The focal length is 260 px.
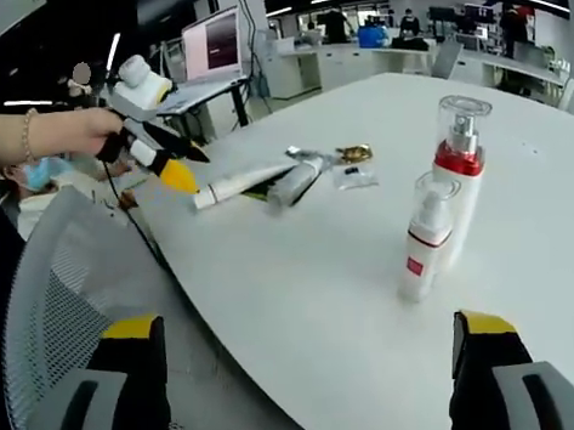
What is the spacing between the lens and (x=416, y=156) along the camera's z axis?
39.9 centimetres

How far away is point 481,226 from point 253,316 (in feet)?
0.931

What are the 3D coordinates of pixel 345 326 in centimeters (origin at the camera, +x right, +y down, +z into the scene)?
(5.0, 10.0, 21.1)

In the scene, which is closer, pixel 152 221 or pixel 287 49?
pixel 152 221

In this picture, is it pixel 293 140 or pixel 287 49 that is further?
pixel 287 49

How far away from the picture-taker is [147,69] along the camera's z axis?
0.831 ft

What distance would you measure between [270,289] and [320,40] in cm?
482.2

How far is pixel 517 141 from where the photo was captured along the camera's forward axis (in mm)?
372

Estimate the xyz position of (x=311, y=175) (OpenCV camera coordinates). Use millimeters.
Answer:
(36, -59, 380)

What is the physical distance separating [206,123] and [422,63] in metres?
2.412

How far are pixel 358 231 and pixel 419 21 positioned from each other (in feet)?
19.087

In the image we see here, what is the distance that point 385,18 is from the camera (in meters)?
3.954

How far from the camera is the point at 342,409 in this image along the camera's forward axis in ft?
0.499

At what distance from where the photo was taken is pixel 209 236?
0.355 metres

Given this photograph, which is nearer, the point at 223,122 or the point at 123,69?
the point at 123,69

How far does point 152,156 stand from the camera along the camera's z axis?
265mm

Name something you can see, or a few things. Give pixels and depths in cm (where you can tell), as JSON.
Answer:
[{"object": "smaller pump bottle", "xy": [424, 243], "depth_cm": 16.2}, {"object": "red band", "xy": [459, 160]}, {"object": "mesh chair", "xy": [69, 277]}]

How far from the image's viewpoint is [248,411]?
177mm
